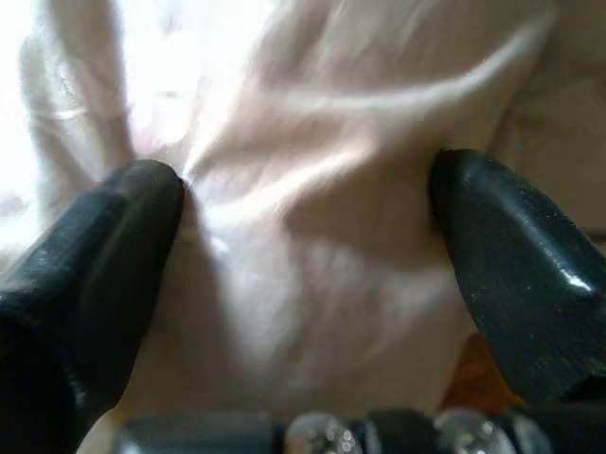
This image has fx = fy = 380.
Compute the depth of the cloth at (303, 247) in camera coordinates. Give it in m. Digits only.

0.083

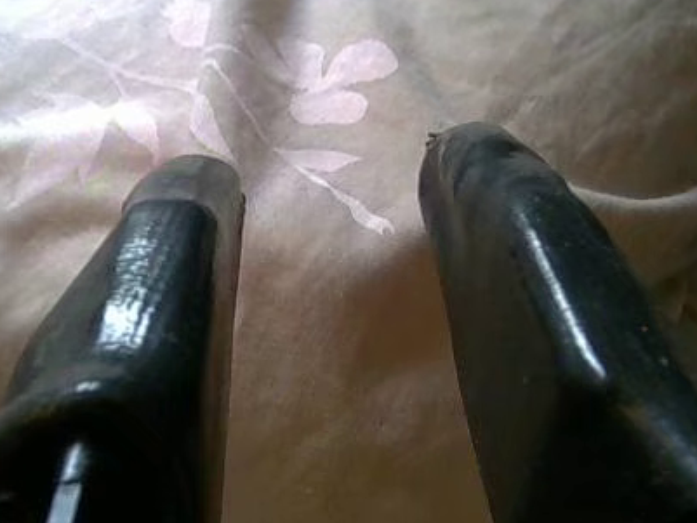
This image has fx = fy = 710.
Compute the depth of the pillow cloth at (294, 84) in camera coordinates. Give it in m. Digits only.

0.186

